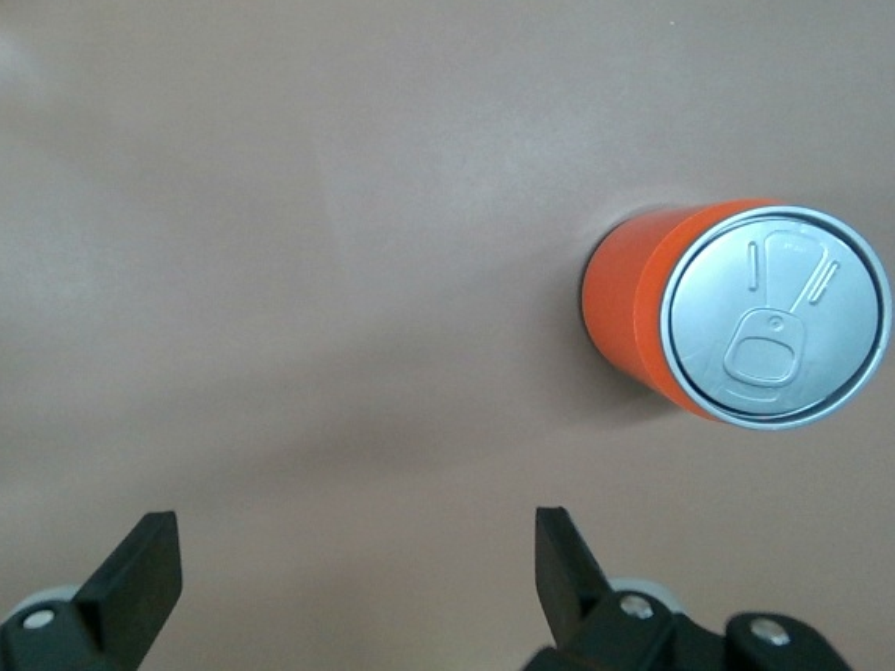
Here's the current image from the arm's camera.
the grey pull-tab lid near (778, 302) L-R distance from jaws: Right 289 millimeters
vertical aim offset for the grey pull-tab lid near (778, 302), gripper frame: Up 25 millimeters
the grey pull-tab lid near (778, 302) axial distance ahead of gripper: 273 millimeters
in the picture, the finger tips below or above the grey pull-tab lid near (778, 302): Below
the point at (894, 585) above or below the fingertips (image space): Below
